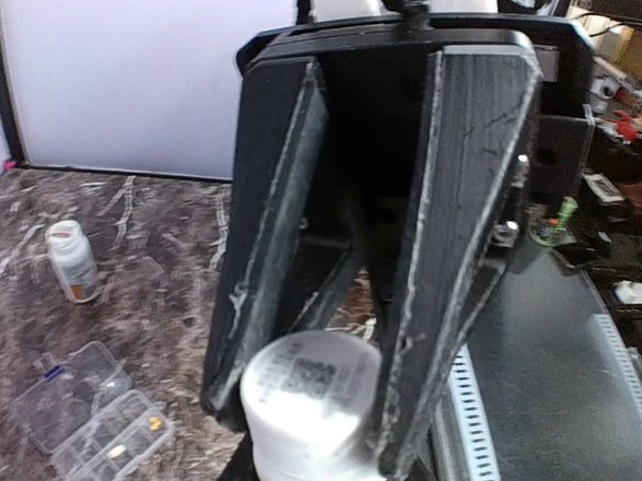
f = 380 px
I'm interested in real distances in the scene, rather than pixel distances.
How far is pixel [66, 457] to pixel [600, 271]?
950 mm.
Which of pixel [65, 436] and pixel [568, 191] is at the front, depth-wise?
Pixel [568, 191].
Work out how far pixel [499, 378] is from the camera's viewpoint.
452 mm.
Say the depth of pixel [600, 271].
649 mm.
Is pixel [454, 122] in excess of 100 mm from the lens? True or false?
False.
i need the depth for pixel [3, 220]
474 mm.
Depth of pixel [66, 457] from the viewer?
280 mm.
